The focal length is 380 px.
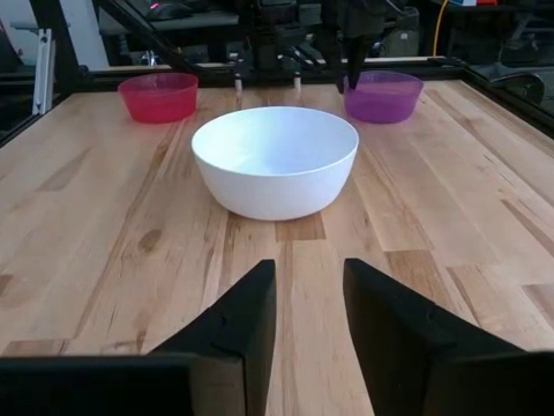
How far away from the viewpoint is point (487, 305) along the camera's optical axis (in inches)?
10.39

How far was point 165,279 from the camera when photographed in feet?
0.966

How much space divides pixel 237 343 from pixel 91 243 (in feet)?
1.039

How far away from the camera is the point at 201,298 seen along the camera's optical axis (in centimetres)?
27.7

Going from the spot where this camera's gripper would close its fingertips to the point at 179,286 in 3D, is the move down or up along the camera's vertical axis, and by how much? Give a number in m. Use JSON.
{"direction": "down", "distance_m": 0.041}

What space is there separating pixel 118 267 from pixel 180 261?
5.1cm

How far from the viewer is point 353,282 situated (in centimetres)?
9.3

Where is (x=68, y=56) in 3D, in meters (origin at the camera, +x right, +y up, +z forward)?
(-0.379, 0.276, 0.679)

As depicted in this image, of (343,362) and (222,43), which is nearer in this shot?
(343,362)

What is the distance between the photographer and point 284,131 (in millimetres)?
426

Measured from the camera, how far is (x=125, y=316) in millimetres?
266

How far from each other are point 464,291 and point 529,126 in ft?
1.200

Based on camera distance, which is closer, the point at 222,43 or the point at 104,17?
the point at 104,17

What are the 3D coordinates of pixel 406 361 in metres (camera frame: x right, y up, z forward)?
(0.023, -0.027, 0.066)

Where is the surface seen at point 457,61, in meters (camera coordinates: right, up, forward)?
(0.366, 0.296, 0.753)

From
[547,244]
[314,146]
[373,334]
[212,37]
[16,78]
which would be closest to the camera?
[373,334]

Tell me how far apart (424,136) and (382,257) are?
25.6cm

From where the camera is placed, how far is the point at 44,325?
0.857 ft

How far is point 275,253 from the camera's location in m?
0.316

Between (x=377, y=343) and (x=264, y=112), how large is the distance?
1.222 feet

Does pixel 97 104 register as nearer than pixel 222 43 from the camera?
Yes

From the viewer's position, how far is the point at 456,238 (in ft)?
1.067

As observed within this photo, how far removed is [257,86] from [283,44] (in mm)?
227

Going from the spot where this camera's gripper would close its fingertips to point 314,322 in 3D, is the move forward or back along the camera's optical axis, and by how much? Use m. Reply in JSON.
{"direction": "forward", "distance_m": 0.147}

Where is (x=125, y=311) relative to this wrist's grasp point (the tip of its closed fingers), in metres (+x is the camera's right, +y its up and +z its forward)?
(-0.121, -0.056, 0.161)

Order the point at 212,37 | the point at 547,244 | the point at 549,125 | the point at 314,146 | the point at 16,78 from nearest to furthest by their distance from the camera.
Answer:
the point at 547,244
the point at 314,146
the point at 549,125
the point at 16,78
the point at 212,37

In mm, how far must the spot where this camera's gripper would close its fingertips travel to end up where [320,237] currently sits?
224
